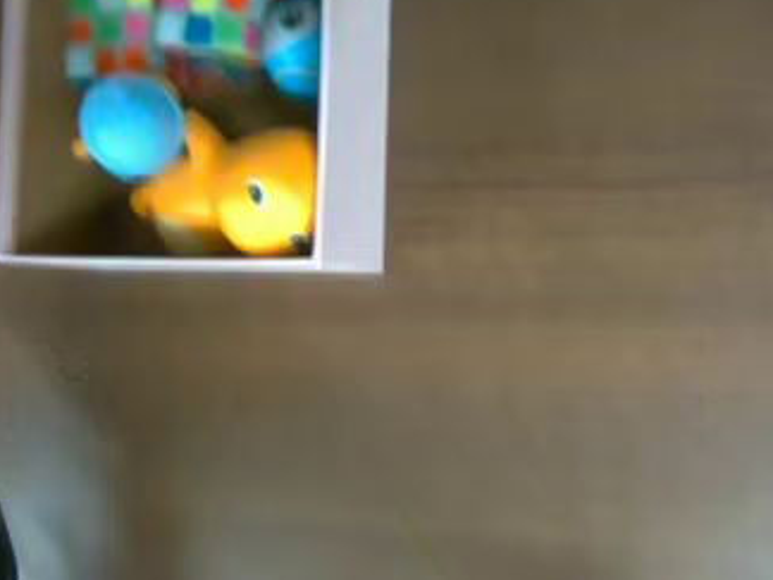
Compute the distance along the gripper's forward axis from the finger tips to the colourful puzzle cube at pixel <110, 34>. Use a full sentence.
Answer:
Only counting the approach direction, the colourful puzzle cube at pixel <110, 34> is forward of the fingertip plane by 39.0 cm.
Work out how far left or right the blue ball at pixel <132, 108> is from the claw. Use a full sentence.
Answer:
In the left-right direction, the blue ball at pixel <132, 108> is displaced from the claw by 13.6 cm to the left.
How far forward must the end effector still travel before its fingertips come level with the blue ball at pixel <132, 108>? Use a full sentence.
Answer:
Along where the gripper points, the separation between its tips and the blue ball at pixel <132, 108> is 33.1 cm.
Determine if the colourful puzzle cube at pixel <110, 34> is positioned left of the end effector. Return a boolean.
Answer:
true
